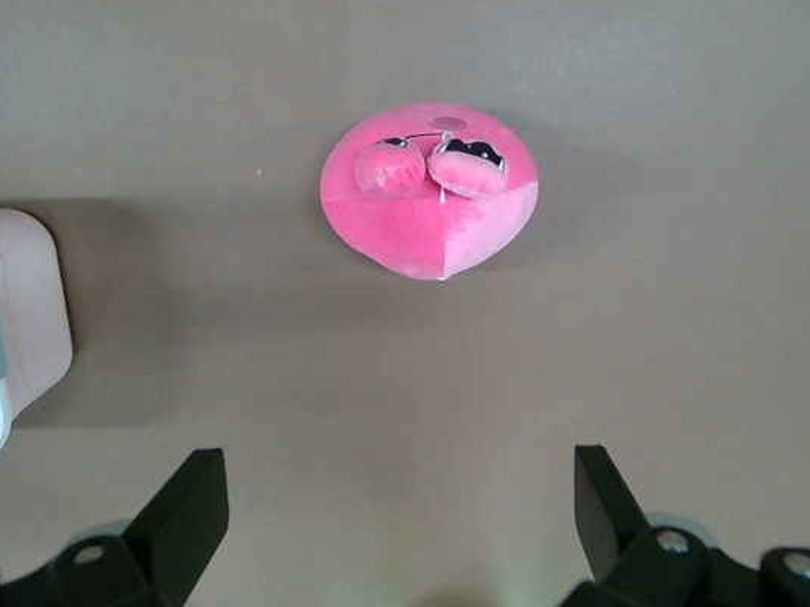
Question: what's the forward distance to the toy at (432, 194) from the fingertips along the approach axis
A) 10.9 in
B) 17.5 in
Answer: A) 10.9 in

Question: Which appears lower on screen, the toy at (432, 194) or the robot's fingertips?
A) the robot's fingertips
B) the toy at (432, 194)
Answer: A) the robot's fingertips

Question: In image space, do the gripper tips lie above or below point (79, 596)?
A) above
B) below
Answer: A) above

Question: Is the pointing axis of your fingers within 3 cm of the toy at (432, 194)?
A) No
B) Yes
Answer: A) No

